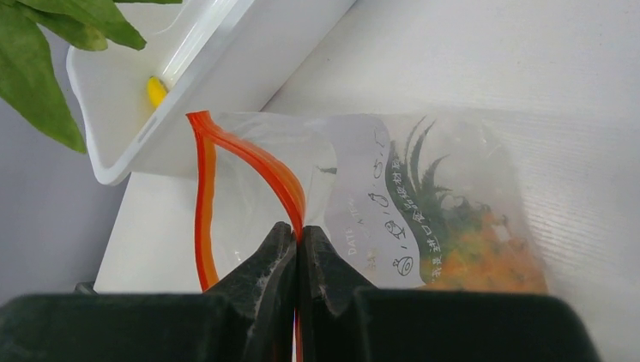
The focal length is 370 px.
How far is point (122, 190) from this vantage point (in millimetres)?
689

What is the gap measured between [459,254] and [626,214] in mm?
125

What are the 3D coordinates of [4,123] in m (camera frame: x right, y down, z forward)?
(-0.482, -0.087, 0.540)

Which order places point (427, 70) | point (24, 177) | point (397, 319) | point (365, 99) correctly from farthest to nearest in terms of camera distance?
1. point (24, 177)
2. point (365, 99)
3. point (427, 70)
4. point (397, 319)

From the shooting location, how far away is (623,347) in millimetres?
275

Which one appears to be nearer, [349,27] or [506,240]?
[506,240]

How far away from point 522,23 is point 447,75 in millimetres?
79

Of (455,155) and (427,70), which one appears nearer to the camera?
(455,155)

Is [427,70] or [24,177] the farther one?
[24,177]

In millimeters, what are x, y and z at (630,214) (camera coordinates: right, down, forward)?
(236, 26, 289)

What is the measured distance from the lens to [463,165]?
0.357 m

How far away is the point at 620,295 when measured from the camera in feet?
0.923

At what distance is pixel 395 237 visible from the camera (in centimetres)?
32.8

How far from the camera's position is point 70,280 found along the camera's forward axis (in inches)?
26.96

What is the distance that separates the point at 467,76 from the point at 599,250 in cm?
19.1

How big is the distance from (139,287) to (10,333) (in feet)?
2.112

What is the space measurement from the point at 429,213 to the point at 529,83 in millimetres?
149

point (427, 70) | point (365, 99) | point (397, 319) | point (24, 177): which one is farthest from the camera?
point (24, 177)

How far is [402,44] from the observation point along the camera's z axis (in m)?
0.424

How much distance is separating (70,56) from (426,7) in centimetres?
52.9

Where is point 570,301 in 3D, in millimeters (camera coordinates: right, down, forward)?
(197, 95, 296)

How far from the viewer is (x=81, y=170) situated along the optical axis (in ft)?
2.078

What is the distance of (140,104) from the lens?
608 mm
